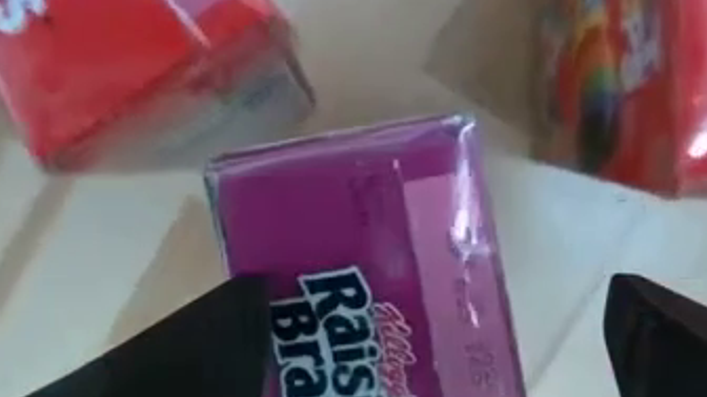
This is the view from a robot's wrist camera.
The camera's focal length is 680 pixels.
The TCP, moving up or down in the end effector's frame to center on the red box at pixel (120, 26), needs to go 0.043 m up.
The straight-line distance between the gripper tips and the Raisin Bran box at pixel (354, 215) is 0.020 m.
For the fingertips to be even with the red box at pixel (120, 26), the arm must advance 0.006 m.
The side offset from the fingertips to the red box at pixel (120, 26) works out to 0.047 m left.
